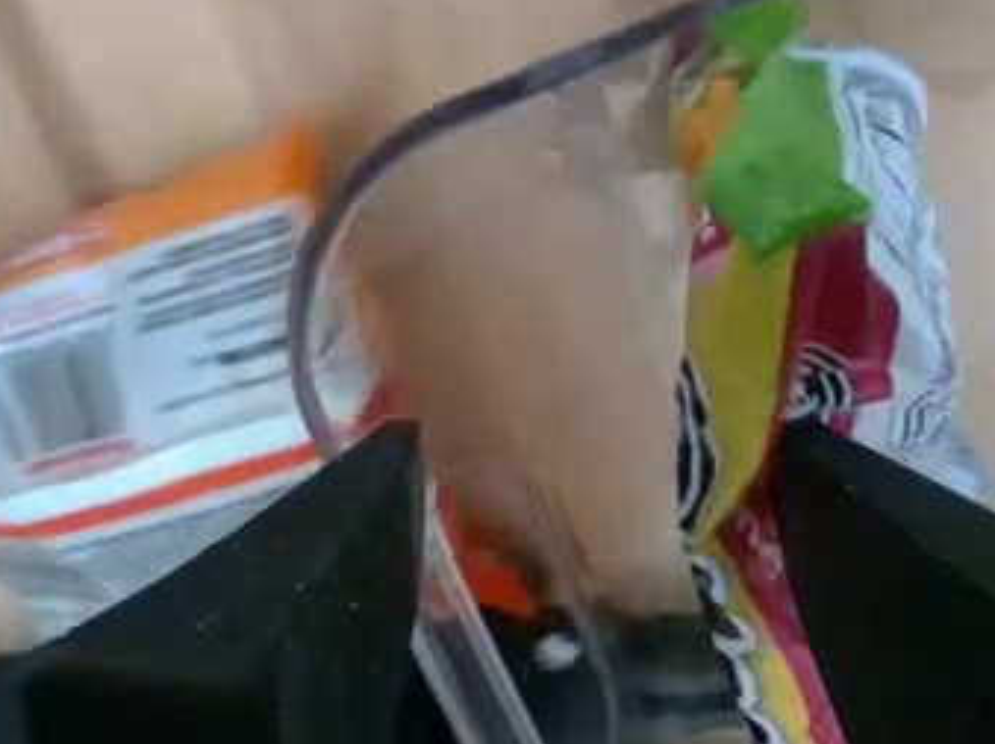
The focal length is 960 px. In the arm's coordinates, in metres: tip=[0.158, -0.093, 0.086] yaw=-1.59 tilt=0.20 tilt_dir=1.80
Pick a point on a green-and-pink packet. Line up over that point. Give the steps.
Green-and-pink packet: pixel (808, 345)
Where the gripper would land: (663, 193)
Error right in the picture ≈ 0.021 m
Error up in the picture ≈ 0.013 m (as if seen from straight overhead; perspective puts the point's pixel below the landing spot)
Picture right, in the arm's axes = (cos(yaw), sin(yaw)) = (cos(-1.59), sin(-1.59)) = (-0.019, -1.000)
Picture up, in the arm's axes = (-sin(yaw), cos(yaw)) = (1.000, -0.019)
Move = error right × picture right + error up × picture up = 0.021 × (-0.019, -1.000) + 0.013 × (1.000, -0.019) = (0.013, -0.021) m
Goal = tip + move = (0.158, -0.093) + (0.013, -0.021) = (0.171, -0.114) m
Distance to move = √(0.013² + (-0.021)²) = 0.025 m
Already lined up (within 0.02 m)? 0.025 ≥ 0.02, so no
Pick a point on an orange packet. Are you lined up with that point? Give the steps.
Orange packet: pixel (116, 389)
Where the gripper would land: (663, 193)
Error right in the picture ≈ -0.111 m
Error up in the picture ≈ -0.040 m
Picture right, in the arm's axes = (cos(yaw), sin(yaw)) = (cos(-1.59), sin(-1.59)) = (-0.019, -1.000)
Picture up, in the arm's axes = (-sin(yaw), cos(yaw)) = (1.000, -0.019)
Move = error right × picture right + error up × picture up = -0.111 × (-0.019, -1.000) + (-0.040) × (1.000, -0.019) = (-0.038, 0.112) m
Goal = tip + move = (0.158, -0.093) + (-0.038, 0.112) = (0.120, 0.019) m
Distance to move = √((-0.038)² + 0.112²) = 0.118 m
Lined up (within 0.02 m)? 0.118 ≥ 0.02, so no
